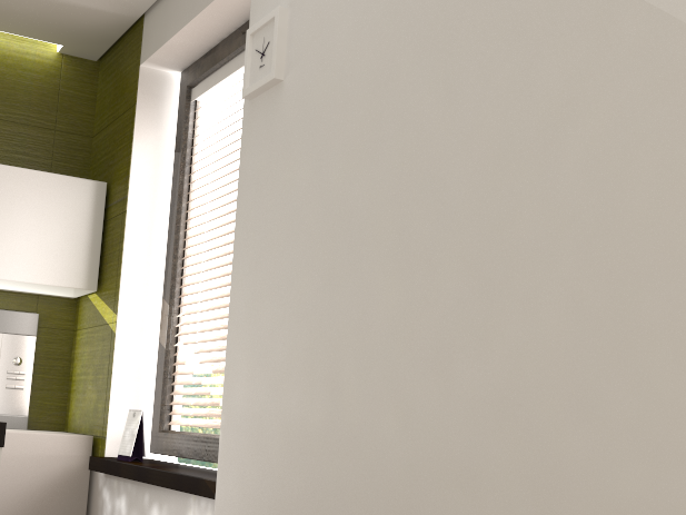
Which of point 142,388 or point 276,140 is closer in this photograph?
point 276,140

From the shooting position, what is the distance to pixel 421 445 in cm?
166

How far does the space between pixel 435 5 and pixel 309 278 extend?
0.62 m

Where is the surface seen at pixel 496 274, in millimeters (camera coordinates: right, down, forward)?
(238, 26, 1552)

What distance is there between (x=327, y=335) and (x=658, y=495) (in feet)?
2.86

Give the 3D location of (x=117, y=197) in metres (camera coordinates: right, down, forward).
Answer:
(-0.86, -0.23, 3.74)

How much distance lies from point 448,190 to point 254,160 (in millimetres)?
827

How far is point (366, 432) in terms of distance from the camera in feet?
5.94

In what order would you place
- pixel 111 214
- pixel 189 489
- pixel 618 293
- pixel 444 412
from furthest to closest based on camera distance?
1. pixel 111 214
2. pixel 189 489
3. pixel 444 412
4. pixel 618 293

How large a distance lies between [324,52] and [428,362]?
0.81 m

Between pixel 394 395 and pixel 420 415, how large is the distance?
3.5 inches

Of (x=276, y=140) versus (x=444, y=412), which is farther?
(x=276, y=140)

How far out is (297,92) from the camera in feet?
7.37

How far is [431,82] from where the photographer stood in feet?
5.84

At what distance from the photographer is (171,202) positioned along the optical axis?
3662 millimetres

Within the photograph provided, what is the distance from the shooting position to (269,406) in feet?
7.08

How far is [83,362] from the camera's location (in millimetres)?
3835

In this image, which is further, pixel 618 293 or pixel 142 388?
pixel 142 388

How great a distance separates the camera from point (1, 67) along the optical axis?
4.00m

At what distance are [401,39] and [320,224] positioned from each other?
1.38 feet

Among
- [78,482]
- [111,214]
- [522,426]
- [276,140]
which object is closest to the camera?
[522,426]

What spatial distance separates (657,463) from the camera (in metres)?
1.24

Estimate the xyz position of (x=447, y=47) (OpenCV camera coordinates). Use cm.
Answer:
(18, -37, 175)
